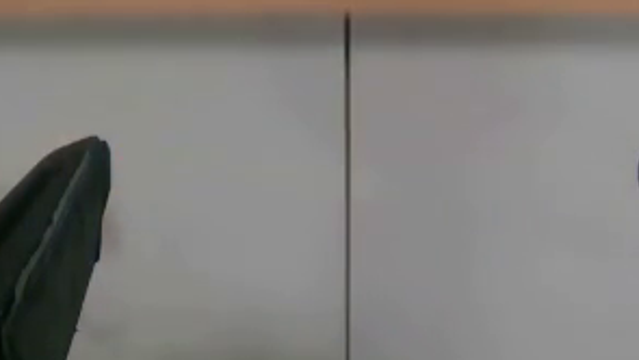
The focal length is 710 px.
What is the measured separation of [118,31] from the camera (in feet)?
1.109

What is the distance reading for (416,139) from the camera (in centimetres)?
39.1

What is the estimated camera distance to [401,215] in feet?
1.445

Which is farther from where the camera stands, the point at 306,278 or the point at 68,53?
the point at 306,278

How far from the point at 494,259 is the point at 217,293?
0.633 ft

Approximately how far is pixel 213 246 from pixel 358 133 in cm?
13.7

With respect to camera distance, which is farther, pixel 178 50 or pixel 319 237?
pixel 319 237

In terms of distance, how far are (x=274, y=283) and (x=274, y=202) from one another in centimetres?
8.5

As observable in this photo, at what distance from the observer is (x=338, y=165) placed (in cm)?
40.7

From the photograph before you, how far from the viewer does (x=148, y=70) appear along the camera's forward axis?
35.5 centimetres

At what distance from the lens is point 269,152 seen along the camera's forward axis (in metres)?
0.400

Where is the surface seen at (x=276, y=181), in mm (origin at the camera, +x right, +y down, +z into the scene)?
(-26, 1, 417)

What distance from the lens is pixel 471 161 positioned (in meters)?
0.402

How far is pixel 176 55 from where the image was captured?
0.348 metres

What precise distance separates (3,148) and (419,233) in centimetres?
25.1

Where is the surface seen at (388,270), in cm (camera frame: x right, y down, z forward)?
(4.7, 6.1, 48.4)

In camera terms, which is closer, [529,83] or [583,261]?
[529,83]

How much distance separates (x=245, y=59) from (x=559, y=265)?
0.865ft

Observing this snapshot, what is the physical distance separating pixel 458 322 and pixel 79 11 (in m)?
0.350

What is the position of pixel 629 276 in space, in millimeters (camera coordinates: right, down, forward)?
(213, 66, 487)

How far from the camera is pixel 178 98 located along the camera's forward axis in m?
0.371
